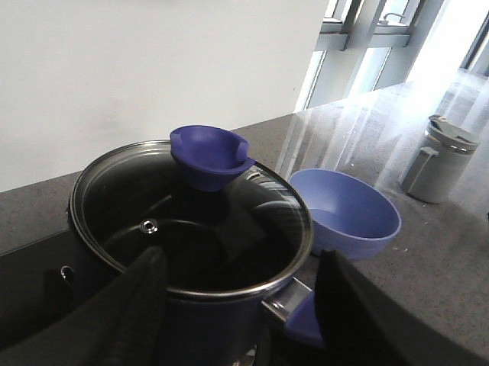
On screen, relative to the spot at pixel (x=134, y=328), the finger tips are higher.
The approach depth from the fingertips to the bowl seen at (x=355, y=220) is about 376 mm.
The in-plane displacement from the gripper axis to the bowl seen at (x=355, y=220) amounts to 162 mm to the right and 186 mm down.
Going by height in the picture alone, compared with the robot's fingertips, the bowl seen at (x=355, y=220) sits higher.
